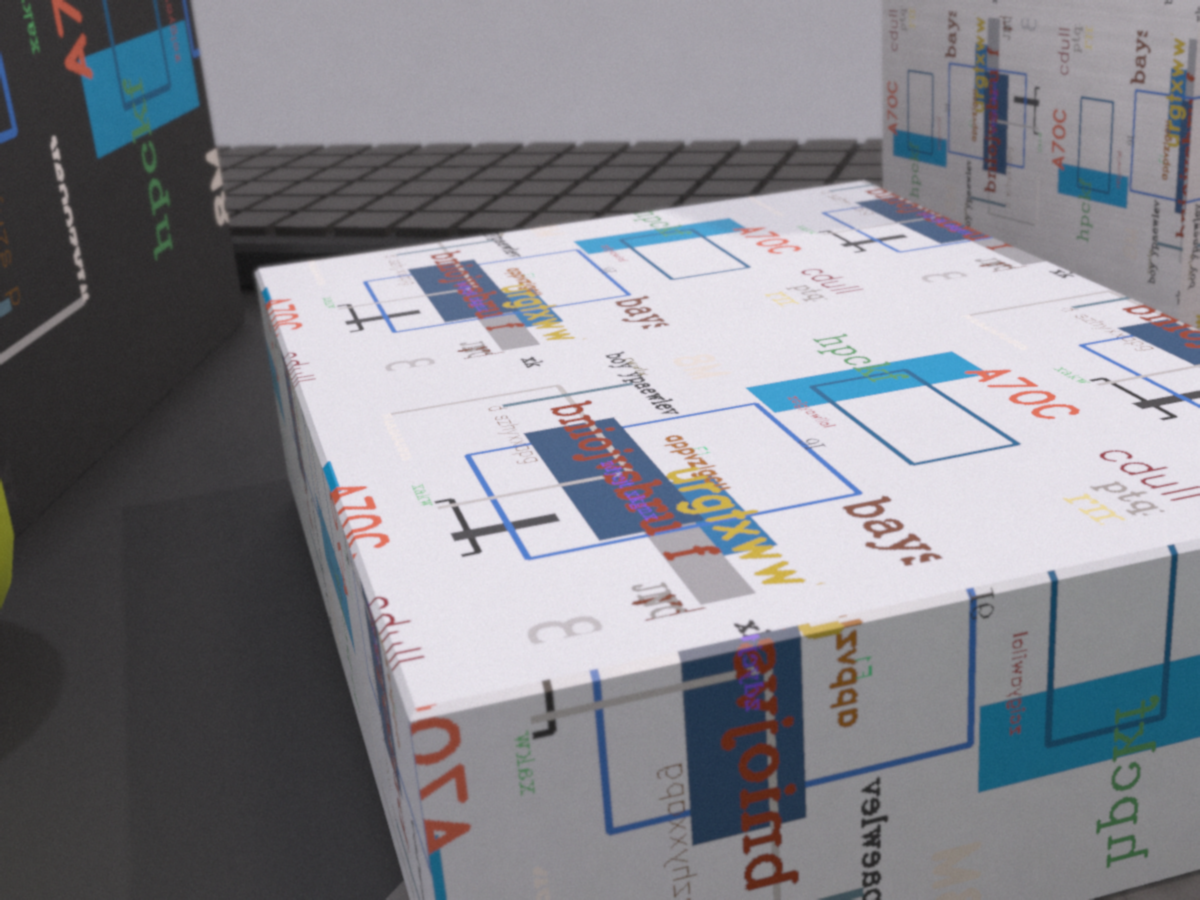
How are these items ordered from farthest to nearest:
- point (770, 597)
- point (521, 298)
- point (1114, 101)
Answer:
point (1114, 101) > point (521, 298) > point (770, 597)

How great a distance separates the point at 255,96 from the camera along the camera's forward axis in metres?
0.842

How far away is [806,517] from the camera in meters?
0.175

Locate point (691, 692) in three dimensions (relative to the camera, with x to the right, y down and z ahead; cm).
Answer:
(0.9, 2.3, 15.1)

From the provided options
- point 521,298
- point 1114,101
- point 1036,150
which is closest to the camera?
point 521,298

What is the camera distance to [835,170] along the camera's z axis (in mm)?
463

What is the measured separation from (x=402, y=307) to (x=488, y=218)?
7.04 inches

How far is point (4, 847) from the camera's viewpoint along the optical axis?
0.677 ft

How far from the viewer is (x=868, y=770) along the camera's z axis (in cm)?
16.0

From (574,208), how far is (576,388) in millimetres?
228

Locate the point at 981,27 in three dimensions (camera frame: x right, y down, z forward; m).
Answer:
(0.080, -0.089, 0.327)

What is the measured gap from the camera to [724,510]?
0.584ft

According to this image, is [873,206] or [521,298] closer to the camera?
[521,298]

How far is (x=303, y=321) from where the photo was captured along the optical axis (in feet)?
0.849

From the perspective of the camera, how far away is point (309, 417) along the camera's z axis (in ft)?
0.713

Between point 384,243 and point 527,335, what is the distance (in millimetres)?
198

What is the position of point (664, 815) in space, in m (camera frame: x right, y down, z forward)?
(0.006, 0.036, 0.155)

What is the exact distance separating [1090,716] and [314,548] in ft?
0.447

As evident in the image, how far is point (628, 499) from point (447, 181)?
32.2 cm

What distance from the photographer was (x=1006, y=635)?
159 millimetres

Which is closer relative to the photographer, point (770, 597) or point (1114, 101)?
point (770, 597)

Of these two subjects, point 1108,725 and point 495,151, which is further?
point 495,151

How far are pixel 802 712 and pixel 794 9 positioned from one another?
2.076 ft
